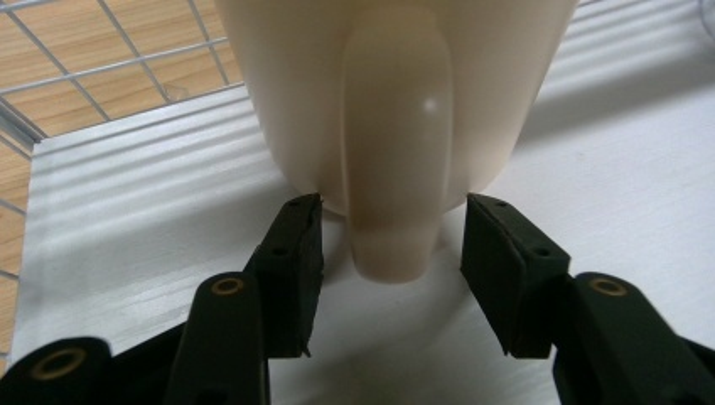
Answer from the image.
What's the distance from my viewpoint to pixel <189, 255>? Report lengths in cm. 11.8cm
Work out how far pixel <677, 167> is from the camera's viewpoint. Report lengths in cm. 12.4cm
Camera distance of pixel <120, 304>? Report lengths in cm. 11.2cm
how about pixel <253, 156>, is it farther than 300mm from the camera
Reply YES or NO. NO
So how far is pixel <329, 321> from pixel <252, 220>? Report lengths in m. 0.043m
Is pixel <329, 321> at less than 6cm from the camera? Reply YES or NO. NO
